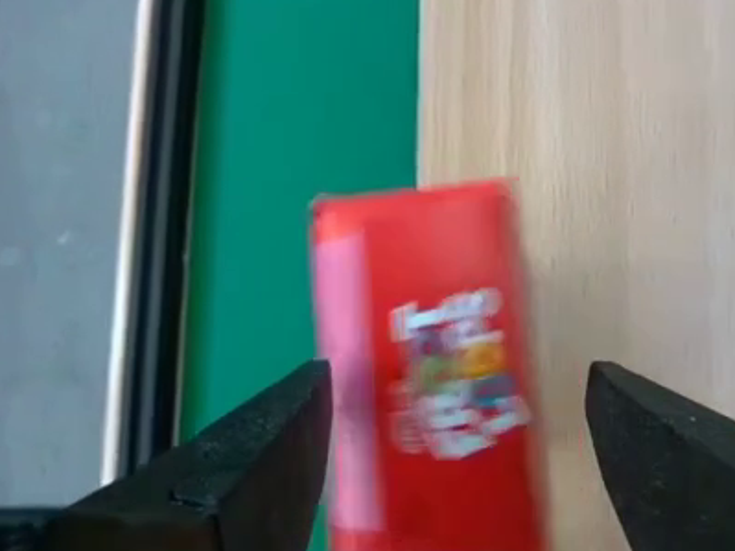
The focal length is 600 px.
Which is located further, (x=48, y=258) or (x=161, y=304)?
(x=48, y=258)

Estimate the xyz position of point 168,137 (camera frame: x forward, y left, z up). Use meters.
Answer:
(0.307, 0.099, 0.069)

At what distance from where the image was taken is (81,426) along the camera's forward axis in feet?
4.305

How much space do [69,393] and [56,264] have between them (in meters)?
0.286

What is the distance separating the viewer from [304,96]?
0.299 metres

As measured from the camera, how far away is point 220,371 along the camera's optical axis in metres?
0.302

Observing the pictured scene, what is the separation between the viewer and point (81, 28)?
142.6 cm

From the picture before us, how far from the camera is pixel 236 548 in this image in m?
0.065

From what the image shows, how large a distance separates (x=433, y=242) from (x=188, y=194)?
9.17 inches

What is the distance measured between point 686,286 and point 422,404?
0.148 m

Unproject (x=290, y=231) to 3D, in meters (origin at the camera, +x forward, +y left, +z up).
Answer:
(0.295, 0.037, 0.021)

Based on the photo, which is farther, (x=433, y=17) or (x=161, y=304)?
(x=161, y=304)

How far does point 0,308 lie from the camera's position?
1402mm

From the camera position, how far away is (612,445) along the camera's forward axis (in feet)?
0.302

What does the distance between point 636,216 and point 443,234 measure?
13.9 cm

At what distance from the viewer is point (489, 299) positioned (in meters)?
0.105

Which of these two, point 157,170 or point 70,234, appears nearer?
point 157,170
